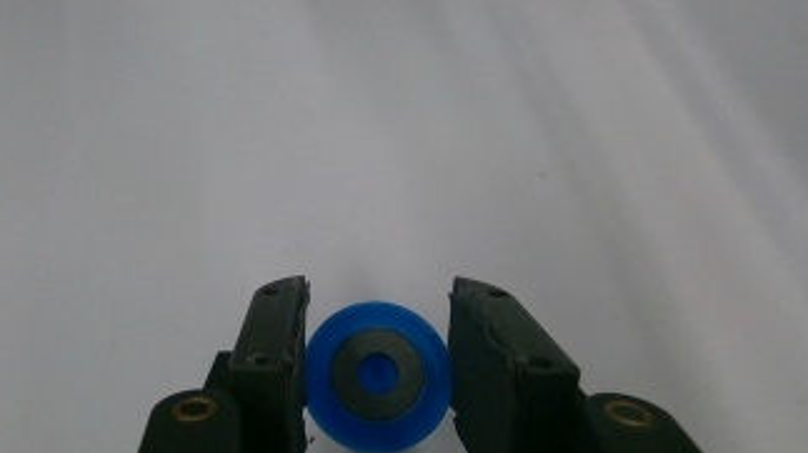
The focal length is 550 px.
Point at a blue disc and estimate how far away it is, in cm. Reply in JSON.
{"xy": [378, 361], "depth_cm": 8.5}
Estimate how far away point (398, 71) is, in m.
0.172
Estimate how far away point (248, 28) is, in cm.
18.4
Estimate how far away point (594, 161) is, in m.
0.154
